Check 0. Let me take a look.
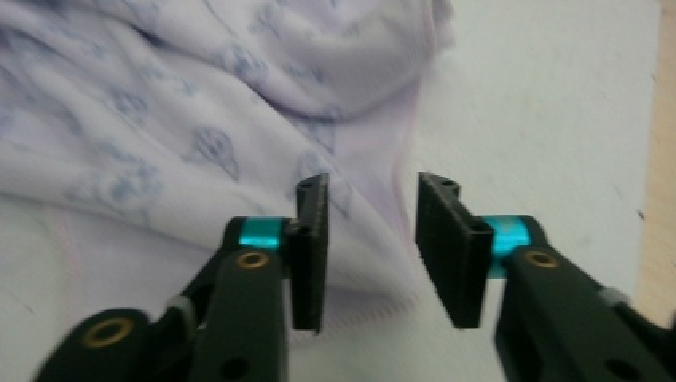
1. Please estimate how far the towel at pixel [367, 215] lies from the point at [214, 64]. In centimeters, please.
9.5
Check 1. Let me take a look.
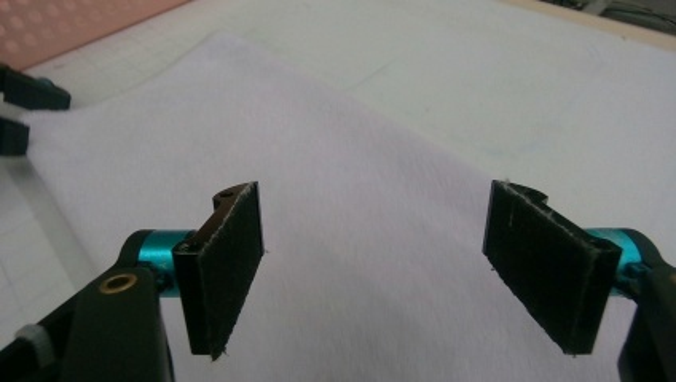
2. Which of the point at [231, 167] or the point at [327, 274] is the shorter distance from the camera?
point at [327, 274]
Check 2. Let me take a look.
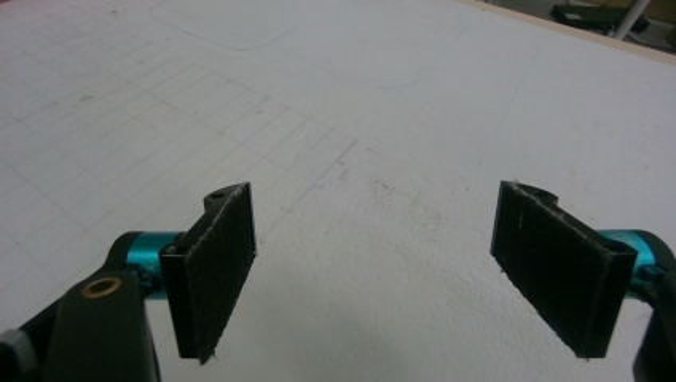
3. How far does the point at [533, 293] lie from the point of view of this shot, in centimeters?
8.5
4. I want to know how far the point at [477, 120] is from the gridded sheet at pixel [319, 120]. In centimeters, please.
11.5
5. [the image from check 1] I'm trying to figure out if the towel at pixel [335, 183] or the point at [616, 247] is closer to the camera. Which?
point at [616, 247]
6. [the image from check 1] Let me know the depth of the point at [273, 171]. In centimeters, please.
22.5
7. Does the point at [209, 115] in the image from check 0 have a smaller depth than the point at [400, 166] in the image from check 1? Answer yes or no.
Yes
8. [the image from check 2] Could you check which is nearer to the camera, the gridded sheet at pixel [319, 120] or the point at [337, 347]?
point at [337, 347]
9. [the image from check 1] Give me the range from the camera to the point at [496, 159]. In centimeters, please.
22.2
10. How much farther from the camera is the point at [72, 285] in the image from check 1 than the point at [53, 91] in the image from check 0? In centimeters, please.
3.2
